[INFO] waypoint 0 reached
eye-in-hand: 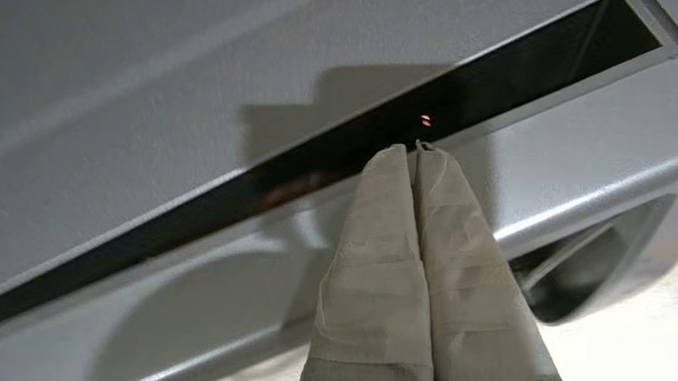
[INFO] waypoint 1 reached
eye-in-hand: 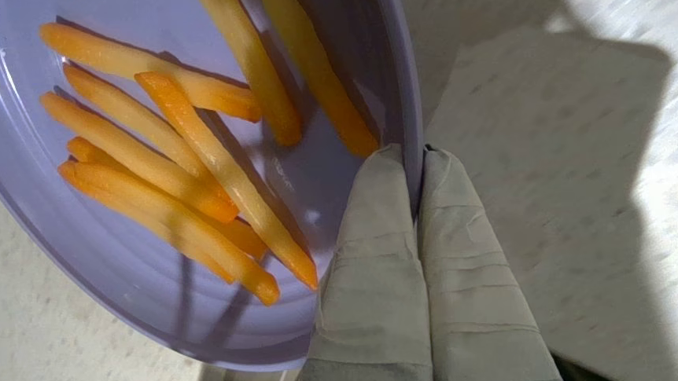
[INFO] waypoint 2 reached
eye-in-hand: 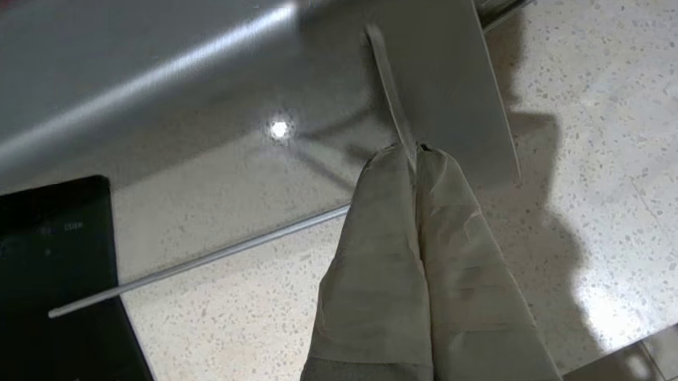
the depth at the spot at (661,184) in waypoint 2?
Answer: 11.6 in.
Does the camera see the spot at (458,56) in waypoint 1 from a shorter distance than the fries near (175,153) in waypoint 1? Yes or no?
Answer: Yes.
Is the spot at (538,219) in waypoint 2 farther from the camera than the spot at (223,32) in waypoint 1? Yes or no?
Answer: Yes.
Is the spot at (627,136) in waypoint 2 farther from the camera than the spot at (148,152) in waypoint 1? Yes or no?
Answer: Yes.
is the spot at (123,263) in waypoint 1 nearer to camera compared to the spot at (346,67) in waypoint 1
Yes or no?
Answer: No.
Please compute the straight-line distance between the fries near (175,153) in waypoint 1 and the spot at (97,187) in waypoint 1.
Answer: 1.5 in.
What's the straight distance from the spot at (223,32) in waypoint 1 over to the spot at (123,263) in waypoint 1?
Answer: 4.4 in.
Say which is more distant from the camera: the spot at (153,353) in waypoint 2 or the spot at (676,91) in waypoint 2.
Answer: The spot at (153,353) in waypoint 2.
